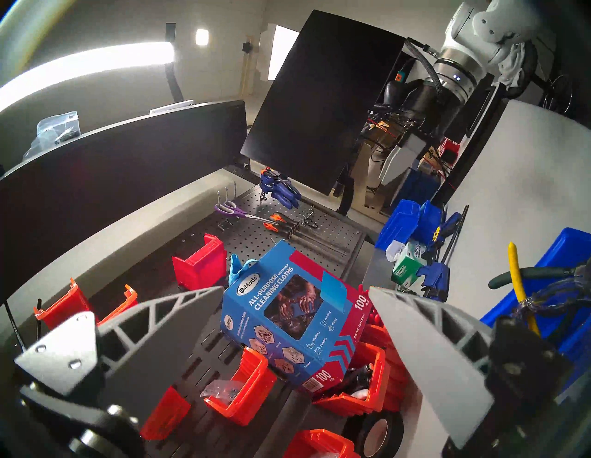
- Estimate the distance from the camera to pixel x=258, y=365. (in centimeters)
- The picture puts pixel x=258, y=365 at a depth of 35.2 cm.
- Give the depth of pixel x=483, y=64 relative to the camera. (in centimeters)
- Pixel x=483, y=64 sits 25.8 cm from the camera.
- Is pixel x=387, y=266 nearer to the point the photo was taken from than pixel x=310, y=281?
- no
- Report the depth value at pixel x=237, y=239. (in centimeters)
- Judging by eye, pixel x=237, y=239 is 74.0 cm from the camera.
